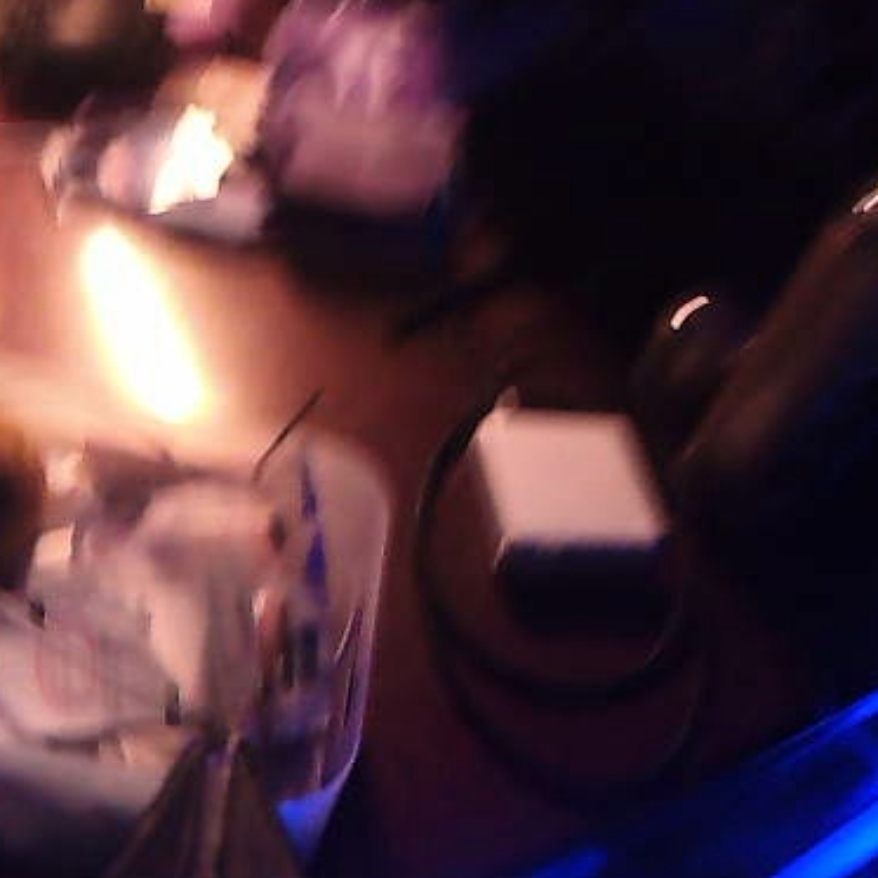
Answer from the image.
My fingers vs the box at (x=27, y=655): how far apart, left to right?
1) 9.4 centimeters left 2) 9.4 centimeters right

1) 9.4 centimeters left

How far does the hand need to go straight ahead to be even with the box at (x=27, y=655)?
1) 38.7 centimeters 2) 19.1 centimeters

2) 19.1 centimeters

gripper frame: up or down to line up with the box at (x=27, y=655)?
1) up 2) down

2) down

